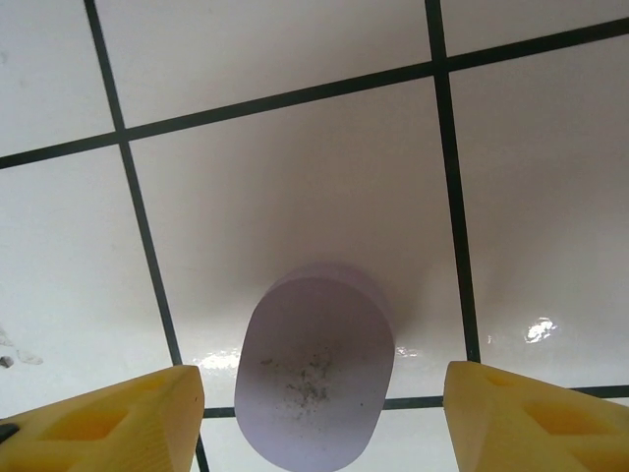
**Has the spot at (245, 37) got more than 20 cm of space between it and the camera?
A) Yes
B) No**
B

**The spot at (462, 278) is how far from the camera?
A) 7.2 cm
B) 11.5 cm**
B

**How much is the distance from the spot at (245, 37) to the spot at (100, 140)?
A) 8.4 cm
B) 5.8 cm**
B

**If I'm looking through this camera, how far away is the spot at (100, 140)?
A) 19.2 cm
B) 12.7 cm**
B

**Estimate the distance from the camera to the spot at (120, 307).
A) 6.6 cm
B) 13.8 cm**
B

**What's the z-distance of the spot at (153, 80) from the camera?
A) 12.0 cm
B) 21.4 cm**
A

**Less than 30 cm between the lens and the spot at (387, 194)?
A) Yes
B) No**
A

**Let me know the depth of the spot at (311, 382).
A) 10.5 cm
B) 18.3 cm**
A

